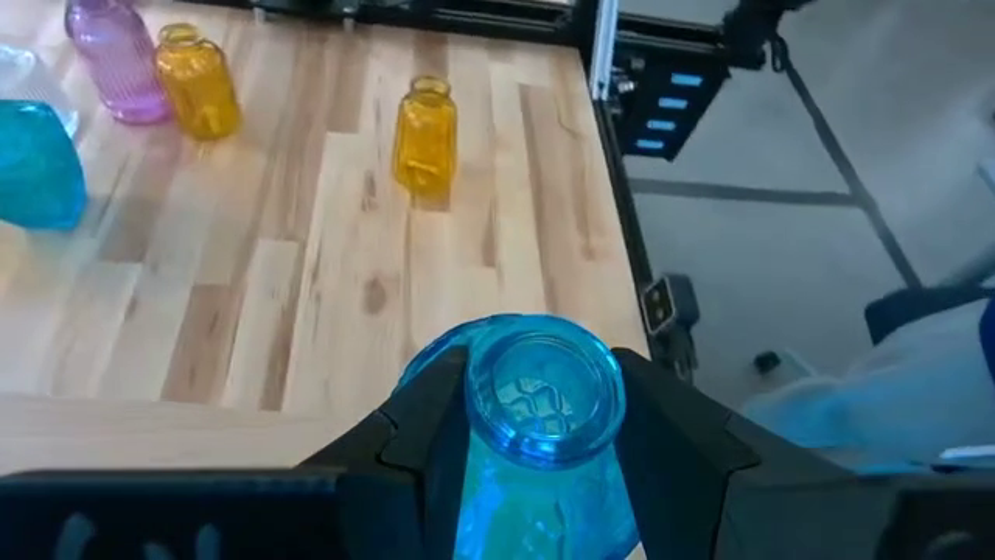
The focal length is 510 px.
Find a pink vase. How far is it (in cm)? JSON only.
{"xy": [104, 25], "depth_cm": 43.3}
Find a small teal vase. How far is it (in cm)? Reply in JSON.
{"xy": [42, 192], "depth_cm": 38.7}
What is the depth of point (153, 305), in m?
0.409
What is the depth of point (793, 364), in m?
1.466
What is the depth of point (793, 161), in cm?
206.6
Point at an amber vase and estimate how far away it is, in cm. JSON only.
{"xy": [192, 64], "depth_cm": 45.0}
